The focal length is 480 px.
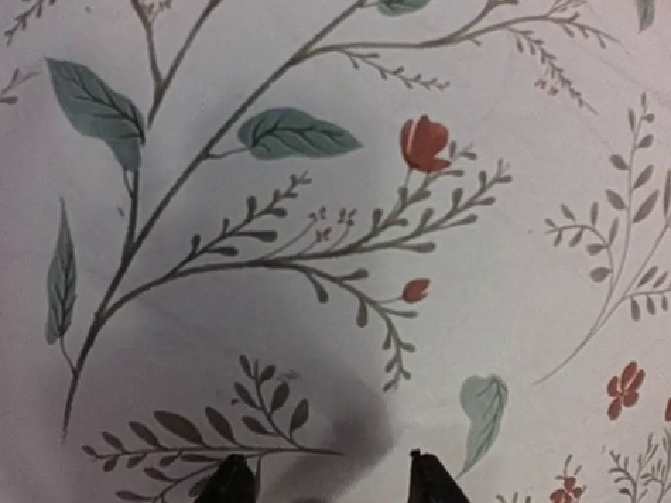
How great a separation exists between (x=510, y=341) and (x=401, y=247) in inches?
1.43

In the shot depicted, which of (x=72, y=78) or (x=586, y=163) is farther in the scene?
(x=586, y=163)

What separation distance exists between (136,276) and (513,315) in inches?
3.26

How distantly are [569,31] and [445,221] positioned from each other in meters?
0.058

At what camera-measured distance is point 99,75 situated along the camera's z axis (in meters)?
0.081

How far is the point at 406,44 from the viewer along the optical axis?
0.093 meters

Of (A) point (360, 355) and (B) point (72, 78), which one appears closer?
(B) point (72, 78)

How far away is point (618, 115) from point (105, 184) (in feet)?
0.396

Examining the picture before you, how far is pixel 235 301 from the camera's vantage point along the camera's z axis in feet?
0.305

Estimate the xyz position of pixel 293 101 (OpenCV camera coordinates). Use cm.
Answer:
(-0.8, -2.9, 9.0)

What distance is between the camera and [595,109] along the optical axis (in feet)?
0.342

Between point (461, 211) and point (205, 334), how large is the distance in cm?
5.9

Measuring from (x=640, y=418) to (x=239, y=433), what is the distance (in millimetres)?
118

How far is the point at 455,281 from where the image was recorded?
102 mm

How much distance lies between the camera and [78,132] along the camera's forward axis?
0.082 m

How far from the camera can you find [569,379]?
114 millimetres

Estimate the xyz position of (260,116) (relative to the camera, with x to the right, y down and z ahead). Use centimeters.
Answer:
(-1.4, -2.6, 8.9)

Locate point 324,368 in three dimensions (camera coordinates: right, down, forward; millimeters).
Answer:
(-2, 24, 99)

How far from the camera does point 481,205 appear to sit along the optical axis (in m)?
0.101

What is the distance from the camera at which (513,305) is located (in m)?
0.106
